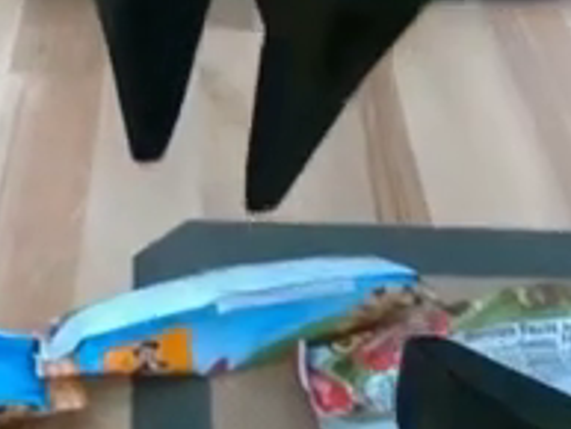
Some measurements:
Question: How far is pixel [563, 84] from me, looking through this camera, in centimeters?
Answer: About 46.5 centimeters.

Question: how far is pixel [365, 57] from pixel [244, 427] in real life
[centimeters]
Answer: About 11.9 centimeters.

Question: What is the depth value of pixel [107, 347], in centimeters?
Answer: About 28.8 centimeters.

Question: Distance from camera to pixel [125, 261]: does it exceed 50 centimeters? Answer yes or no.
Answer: No.

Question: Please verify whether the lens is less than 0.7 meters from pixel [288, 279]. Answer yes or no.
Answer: Yes.

